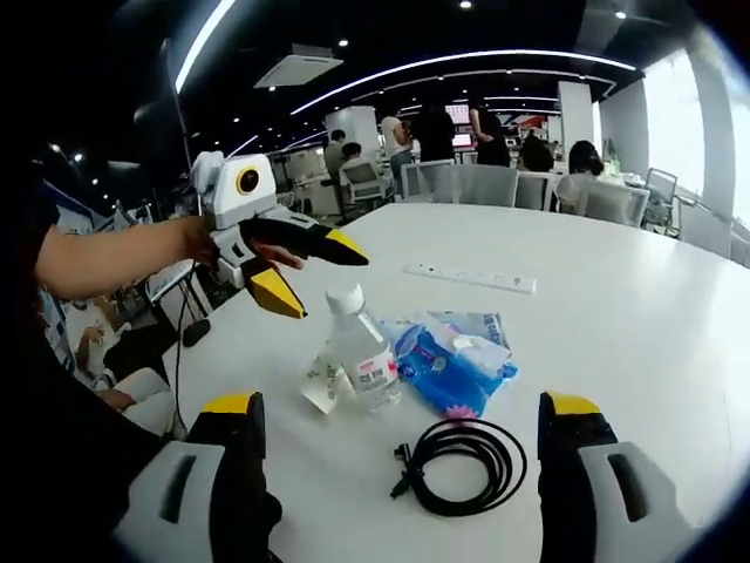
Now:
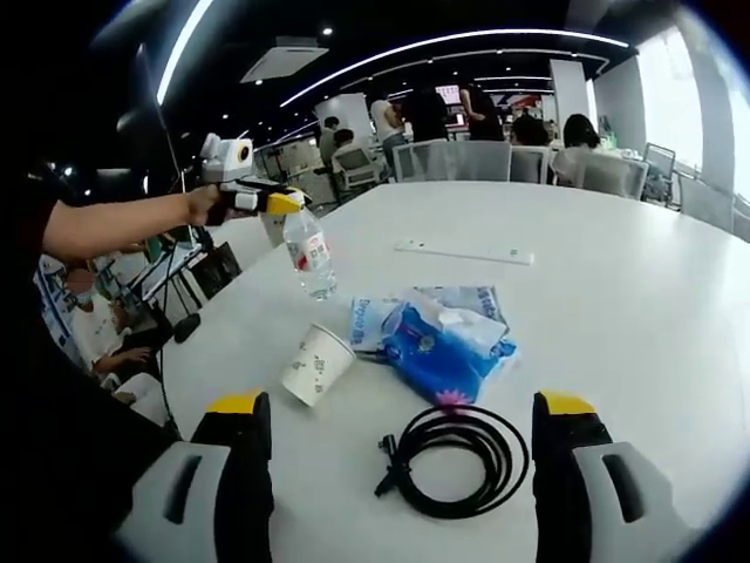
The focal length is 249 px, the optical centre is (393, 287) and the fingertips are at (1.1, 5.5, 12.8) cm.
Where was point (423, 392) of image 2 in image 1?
[435, 407]
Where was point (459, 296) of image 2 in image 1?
[467, 321]
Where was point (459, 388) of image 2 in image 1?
[468, 404]
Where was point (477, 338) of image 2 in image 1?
[485, 362]
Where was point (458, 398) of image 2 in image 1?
[466, 412]
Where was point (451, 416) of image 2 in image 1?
[460, 428]
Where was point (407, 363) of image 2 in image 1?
[421, 380]
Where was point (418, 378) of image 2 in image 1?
[431, 394]
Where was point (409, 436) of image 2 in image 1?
[423, 445]
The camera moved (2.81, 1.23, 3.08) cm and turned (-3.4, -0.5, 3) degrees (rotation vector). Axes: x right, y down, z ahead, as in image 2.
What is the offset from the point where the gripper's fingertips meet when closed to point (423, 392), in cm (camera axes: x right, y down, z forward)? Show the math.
Match in image 1: (435, 407)
Lens distortion: too large to triangulate
Depth ≈ 26.7 cm
Right of the camera ≈ 3.5 cm
Down from the camera ≈ 12.1 cm
Offset = (right, down, depth) − fingertips = (3.5, 12.1, 26.7) − (1.1, 5.5, 12.8) = (2.4, 6.6, 13.9) cm
Between the fingers? no
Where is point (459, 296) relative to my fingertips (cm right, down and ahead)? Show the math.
Match in image 1: (467, 321)
Lens distortion: too large to triangulate
Depth ≈ 36.4 cm
Right of the camera ≈ 10.0 cm
Down from the camera ≈ 1.4 cm
Offset = (right, down, depth) − fingertips = (10.0, 1.4, 36.4) − (1.1, 5.5, 12.8) = (8.9, -4.1, 23.6) cm
Between the fingers? no
